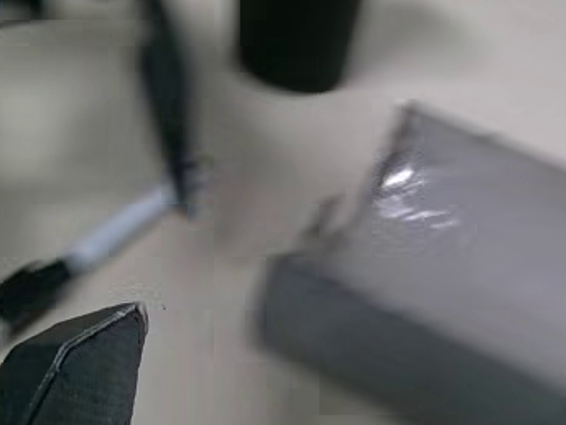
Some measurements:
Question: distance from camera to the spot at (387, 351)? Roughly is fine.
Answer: Seen from the camera, the spot at (387, 351) lies at a depth of 174mm.

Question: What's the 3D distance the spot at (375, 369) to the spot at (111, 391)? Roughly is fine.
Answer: The straight-line distance between the spot at (375, 369) and the spot at (111, 391) is 109mm.

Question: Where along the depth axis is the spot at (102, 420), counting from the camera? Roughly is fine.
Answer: The distance from the camera to the spot at (102, 420) is 81mm.

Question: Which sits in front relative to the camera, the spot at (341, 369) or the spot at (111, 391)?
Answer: In the comparison between the spot at (341, 369) and the spot at (111, 391), the closer to the camera is the spot at (111, 391).

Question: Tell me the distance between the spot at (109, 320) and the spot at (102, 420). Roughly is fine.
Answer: The distance from the spot at (109, 320) to the spot at (102, 420) is 13mm.

